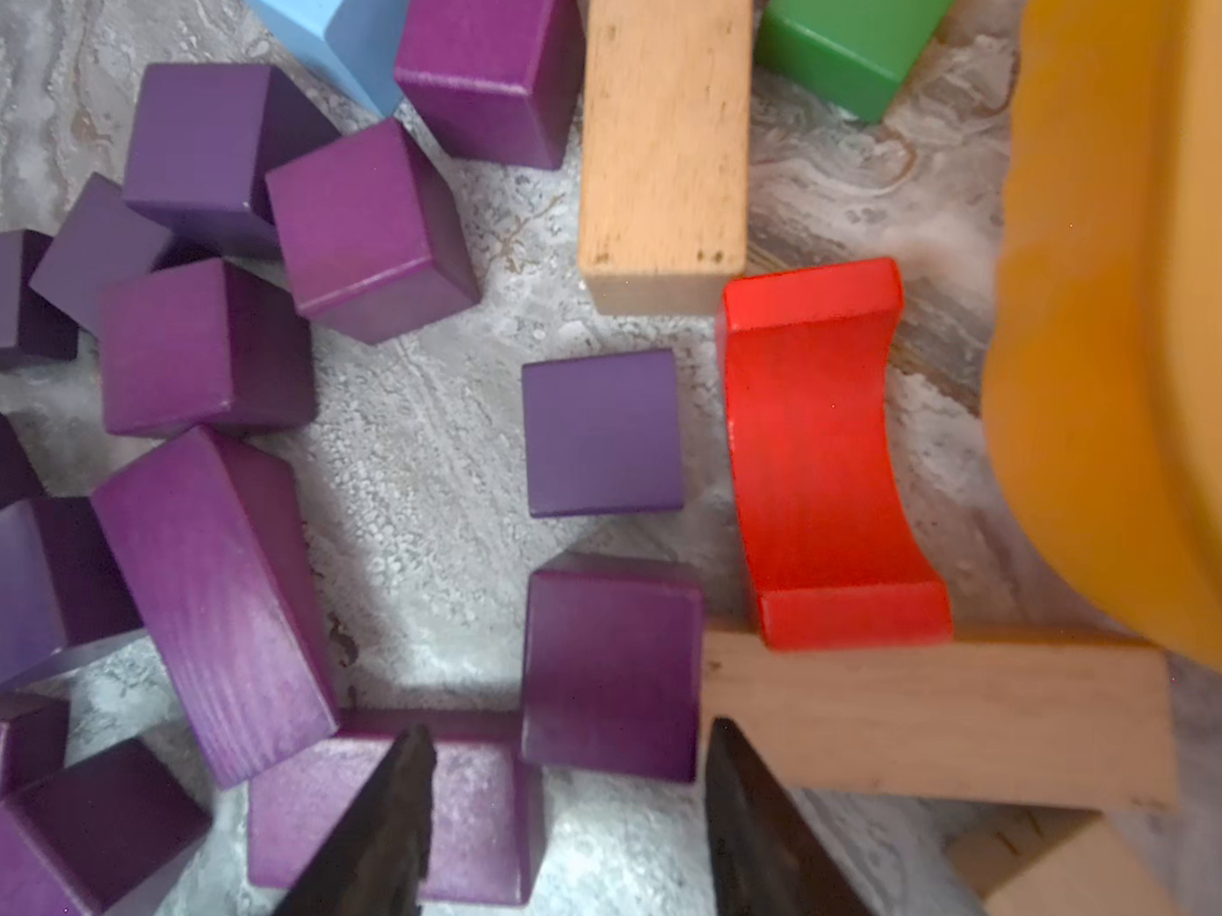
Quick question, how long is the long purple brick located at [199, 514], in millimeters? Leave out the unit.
63
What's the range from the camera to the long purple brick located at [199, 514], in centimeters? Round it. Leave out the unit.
12
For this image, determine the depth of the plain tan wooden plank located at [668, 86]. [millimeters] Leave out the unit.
104
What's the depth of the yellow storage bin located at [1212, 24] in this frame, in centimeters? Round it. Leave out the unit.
6
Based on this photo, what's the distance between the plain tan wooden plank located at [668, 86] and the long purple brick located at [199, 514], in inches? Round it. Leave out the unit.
5
